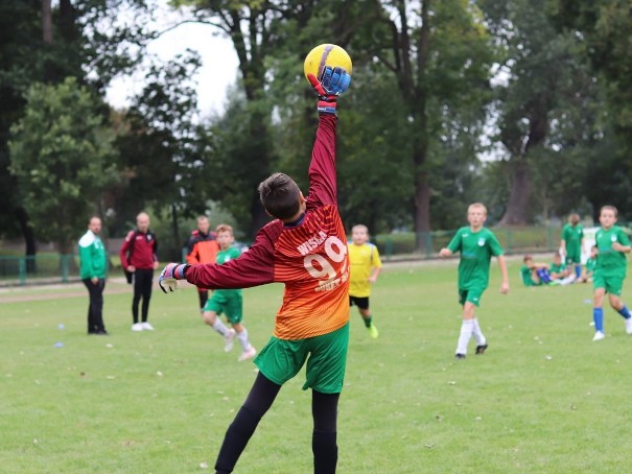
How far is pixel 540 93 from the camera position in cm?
6384

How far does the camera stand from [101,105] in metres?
48.4

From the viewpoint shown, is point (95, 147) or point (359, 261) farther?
point (95, 147)

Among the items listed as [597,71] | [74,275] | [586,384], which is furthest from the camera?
[597,71]

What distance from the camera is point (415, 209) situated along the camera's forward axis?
5413 cm

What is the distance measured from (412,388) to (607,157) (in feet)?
175

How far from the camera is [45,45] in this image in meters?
47.0

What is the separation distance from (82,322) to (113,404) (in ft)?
37.8

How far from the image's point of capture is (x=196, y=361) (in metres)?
14.3

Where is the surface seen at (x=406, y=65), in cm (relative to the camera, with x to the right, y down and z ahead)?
(446, -845, 5175)

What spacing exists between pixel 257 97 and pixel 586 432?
39847mm

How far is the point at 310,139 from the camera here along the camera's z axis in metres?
53.7

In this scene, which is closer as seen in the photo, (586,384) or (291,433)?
(291,433)

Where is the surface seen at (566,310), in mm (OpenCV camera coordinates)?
(4719, 1388, 19931)

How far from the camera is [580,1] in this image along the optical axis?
47147 mm

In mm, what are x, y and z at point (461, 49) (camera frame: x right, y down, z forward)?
(7055, -9121, 51318)

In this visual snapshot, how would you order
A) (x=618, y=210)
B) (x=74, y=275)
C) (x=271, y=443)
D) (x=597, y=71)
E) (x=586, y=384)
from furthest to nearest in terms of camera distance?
(x=618, y=210), (x=597, y=71), (x=74, y=275), (x=586, y=384), (x=271, y=443)

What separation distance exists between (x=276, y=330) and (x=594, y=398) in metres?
5.05

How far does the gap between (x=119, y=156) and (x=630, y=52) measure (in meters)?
23.6

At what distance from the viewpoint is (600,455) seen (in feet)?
25.8

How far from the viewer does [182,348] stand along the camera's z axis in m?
16.1

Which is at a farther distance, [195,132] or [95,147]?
[195,132]

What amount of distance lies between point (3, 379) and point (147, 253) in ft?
21.0
